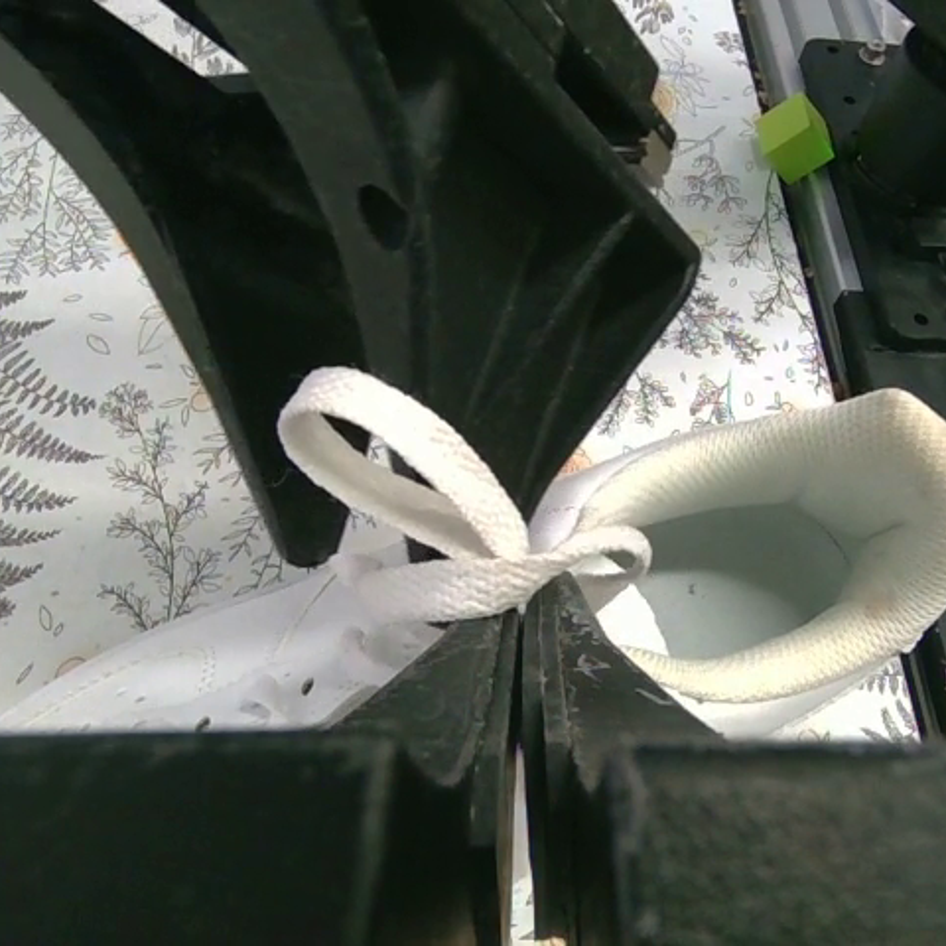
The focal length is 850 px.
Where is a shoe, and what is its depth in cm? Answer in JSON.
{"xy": [816, 513], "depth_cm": 21.7}
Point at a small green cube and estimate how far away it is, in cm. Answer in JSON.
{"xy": [795, 138], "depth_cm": 39.2}
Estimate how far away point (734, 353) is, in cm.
34.9
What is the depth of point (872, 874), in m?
0.030
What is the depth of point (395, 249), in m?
0.108
